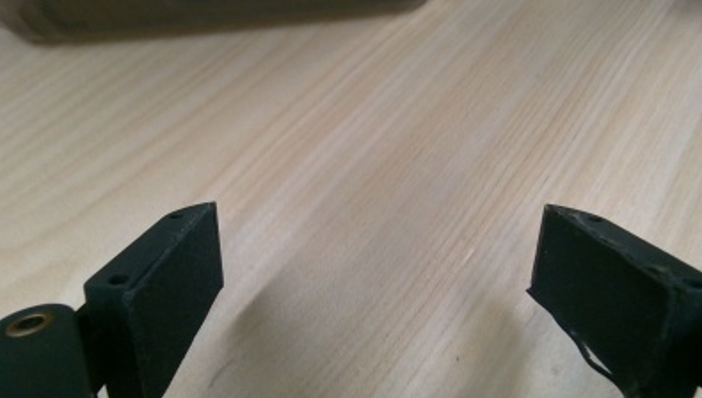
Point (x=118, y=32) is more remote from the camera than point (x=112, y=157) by 34 mm.
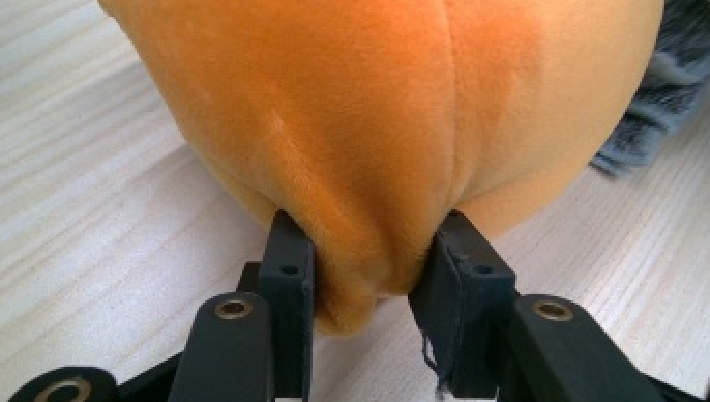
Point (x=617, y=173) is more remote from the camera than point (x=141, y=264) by 52 mm.
